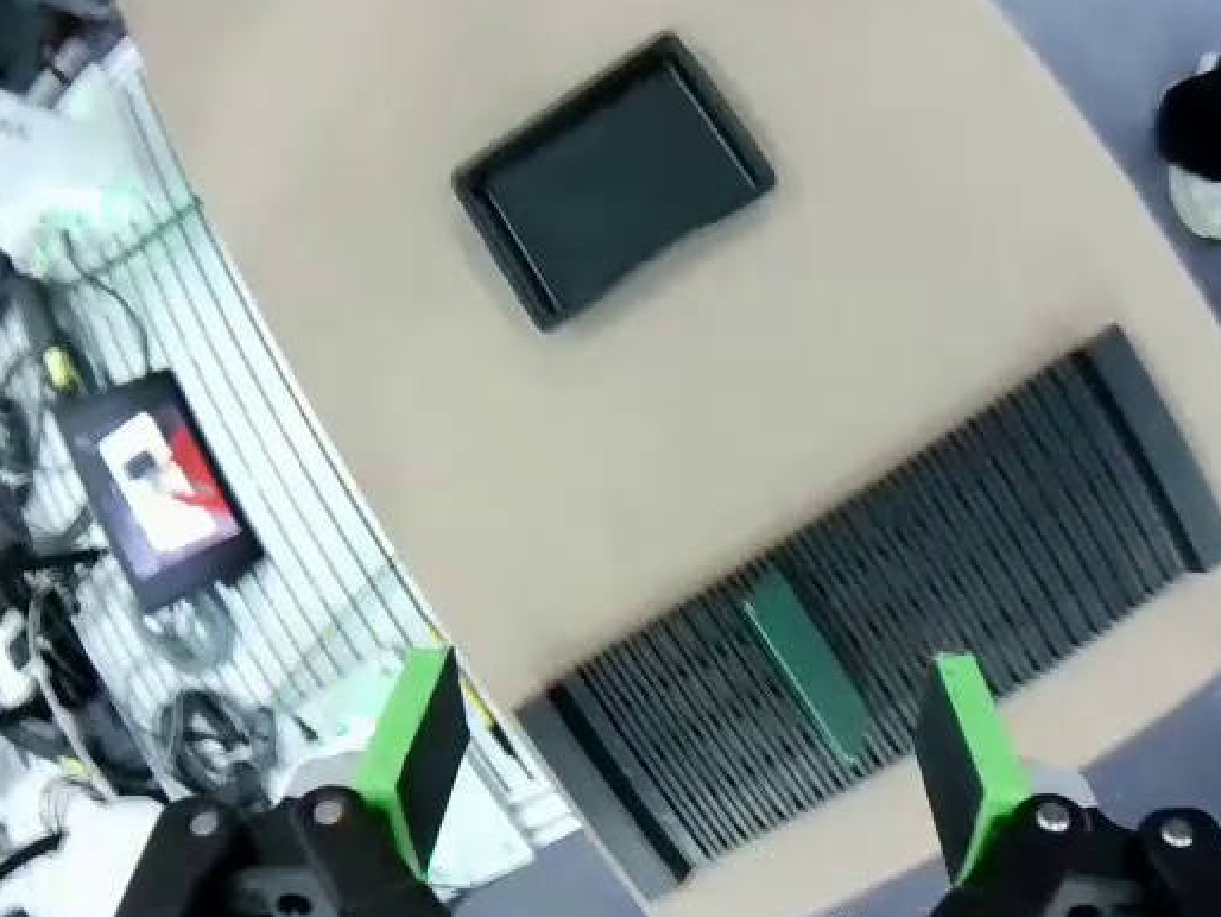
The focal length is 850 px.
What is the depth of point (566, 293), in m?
0.59
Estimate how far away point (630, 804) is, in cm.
56.5
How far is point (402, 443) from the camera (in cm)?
61.8
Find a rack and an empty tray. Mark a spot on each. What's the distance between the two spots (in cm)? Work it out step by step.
Rack: pixel (989, 519), depth ≈ 53.3 cm
Empty tray: pixel (618, 207), depth ≈ 58.2 cm
Gap in the image plane ≈ 32.8 cm
Depth gap = 58.2 − 53.3 = 4.9 cm
Distance = √(gap in the image plane² + depth gap²) = √(32.8² + 4.9²) = 33.2 cm
